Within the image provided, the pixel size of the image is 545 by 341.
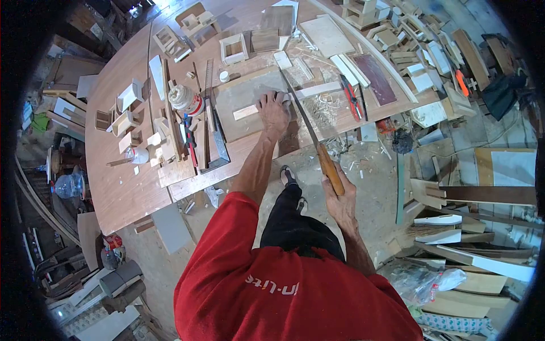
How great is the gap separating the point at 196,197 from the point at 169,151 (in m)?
0.894

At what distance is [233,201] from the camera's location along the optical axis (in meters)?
0.317

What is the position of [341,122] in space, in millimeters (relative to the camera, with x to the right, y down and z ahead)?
(194, -176, 525)

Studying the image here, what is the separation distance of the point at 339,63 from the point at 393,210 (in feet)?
4.327

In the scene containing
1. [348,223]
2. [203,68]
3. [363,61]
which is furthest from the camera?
[203,68]

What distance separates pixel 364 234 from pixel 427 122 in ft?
3.553

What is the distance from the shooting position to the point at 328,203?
0.363 metres

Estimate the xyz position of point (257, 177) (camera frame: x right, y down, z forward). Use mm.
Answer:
(-53, 1, 380)

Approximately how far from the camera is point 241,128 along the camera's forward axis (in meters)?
0.522

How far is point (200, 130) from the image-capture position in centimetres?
53.5

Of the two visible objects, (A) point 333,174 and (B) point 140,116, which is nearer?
(A) point 333,174

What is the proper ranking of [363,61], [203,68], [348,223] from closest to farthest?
[348,223]
[363,61]
[203,68]

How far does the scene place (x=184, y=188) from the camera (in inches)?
21.95

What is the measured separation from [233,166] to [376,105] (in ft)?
1.773

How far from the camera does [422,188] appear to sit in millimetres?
1084

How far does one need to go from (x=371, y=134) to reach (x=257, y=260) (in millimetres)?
1257

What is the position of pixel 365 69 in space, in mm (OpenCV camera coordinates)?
(301, -384, 491)

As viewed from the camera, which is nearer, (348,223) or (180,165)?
(348,223)

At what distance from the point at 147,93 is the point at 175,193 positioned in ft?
1.648

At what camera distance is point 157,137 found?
0.559m

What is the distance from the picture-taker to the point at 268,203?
1.320 m

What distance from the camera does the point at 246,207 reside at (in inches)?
12.64
